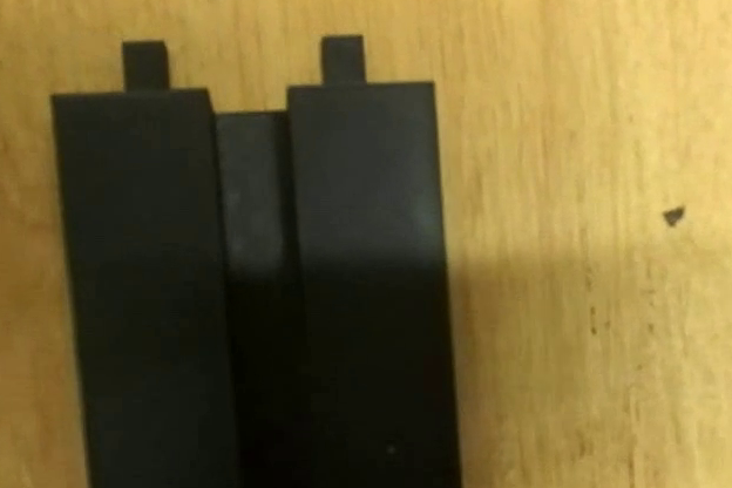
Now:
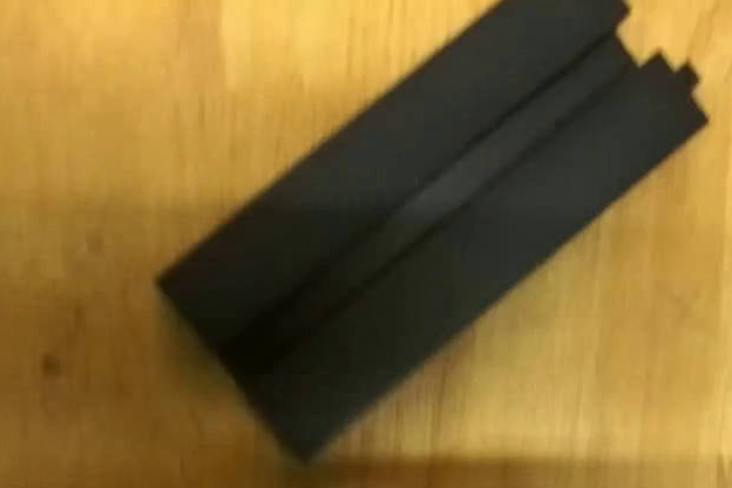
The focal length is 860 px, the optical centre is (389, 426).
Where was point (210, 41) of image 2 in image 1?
out of view
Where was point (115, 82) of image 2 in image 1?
out of view
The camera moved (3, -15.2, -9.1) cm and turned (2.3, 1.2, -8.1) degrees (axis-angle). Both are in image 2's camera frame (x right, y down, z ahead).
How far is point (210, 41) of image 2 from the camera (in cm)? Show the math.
Match in image 1: out of view, so can't triangulate
Depth by eye ≈ 24.4 cm
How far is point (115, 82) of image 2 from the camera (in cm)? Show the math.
Match in image 1: out of view, so can't triangulate
Depth by eye ≈ 24.1 cm
